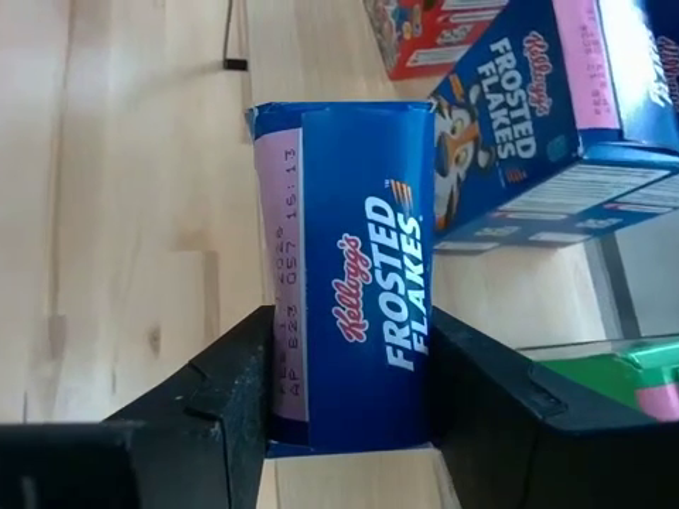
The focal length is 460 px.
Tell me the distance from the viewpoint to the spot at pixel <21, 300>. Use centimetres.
The camera is 31.2 centimetres from the spot at pixel <21, 300>.

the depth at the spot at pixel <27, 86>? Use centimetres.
35.1 centimetres or so.

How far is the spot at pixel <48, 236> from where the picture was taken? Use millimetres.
It's roughly 328 millimetres from the lens.

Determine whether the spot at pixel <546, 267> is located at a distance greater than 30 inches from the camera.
no

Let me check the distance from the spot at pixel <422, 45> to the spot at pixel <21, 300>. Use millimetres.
roughly 313 millimetres

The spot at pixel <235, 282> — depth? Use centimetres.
The spot at pixel <235, 282> sits about 36.2 centimetres away.

